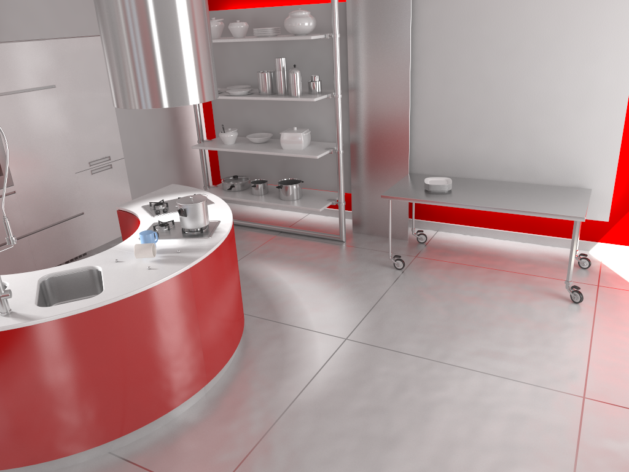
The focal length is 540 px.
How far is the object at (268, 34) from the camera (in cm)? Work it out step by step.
Opposite edges: (253, 30), (279, 34)
Real size ~ 24.1 cm
Size in the image = sqrt((279 - 253)**2 + (34 - 30)**2) = 26 px
Distance = focal length * real size / size in the image = 540 * 24.1 / 26 = 500.5 cm
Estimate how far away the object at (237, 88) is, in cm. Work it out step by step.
Opposite edges: (226, 88), (250, 85)
Real size ~ 24.5 cm
Size in the image = sqrt((250 - 226)**2 + (88 - 85)**2) = 24 px
Distance = focal length * real size / size in the image = 540 * 24.5 / 24 = 551.2 cm
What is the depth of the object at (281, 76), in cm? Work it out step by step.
Opposite edges: (280, 57), (281, 95)
Real size ~ 34.9 cm
Size in the image = sqrt((281 - 280)**2 + (95 - 57)**2) = 38 px
Distance = focal length * real size / size in the image = 540 * 34.9 / 38 = 495.9 cm
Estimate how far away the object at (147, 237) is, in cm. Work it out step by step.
Opposite edges: (139, 237), (158, 237)
Real size ~ 10.8 cm
Size in the image = 158 - 139 = 19 px
Distance = focal length * real size / size in the image = 540 * 10.8 / 19 = 306.9 cm
